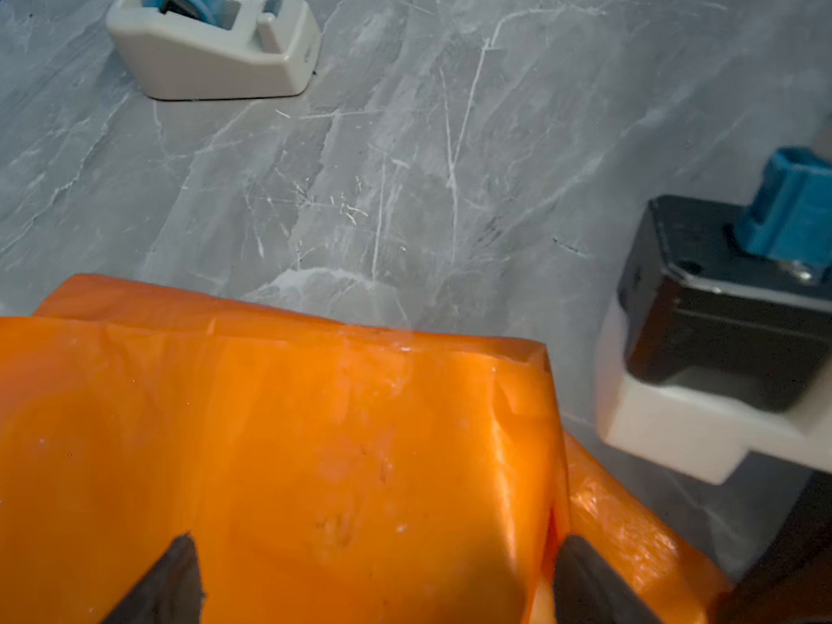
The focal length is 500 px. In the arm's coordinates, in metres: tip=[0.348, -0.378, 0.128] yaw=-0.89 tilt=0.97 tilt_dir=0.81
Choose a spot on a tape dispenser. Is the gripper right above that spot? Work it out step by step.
Tape dispenser: pixel (215, 43)
Going straight down, the gripper lands at: (401, 564)
Offset right in the picture ≈ -0.108 m
Offset up in the picture ≈ 0.247 m
Picture right, in the arm's axes = (cos(yaw), sin(yaw)) = (cos(-0.89), sin(-0.89)) = (0.629, -0.777)
Picture up, in the arm's axes = (-sin(yaw), cos(yaw)) = (0.777, 0.629)
Move = offset right · picture right + offset up · picture up = -0.108 · (0.629, -0.777) + 0.247 · (0.777, 0.629) = (0.124, 0.239) m
Goal = tip + move = (0.348, -0.378) + (0.124, 0.239) = (0.472, -0.139) m
Length of the move = √(0.124² + 0.239²) = 0.269 m
Lined up (within 0.02 m)? 0.269 ≥ 0.02, so no
